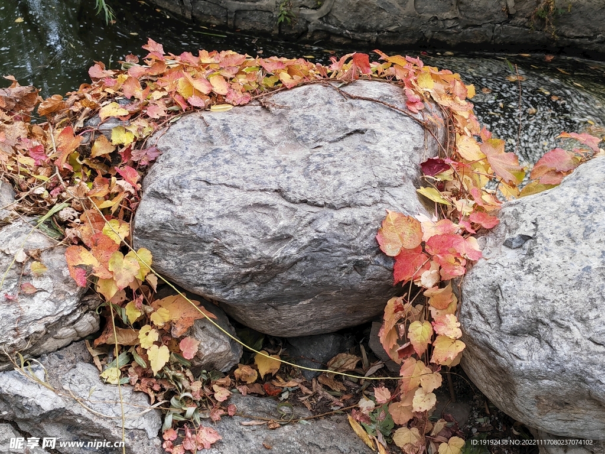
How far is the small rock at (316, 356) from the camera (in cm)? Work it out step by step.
Edge pixels: (287, 346), (352, 346)
Real span ≈ 27.2 cm
Span in the image = 352 - 287 = 65 px
Focal length ≈ 490 px
Depth = focal length × real span / span in the image = 490 × 27.2 / 65 = 205.0 cm
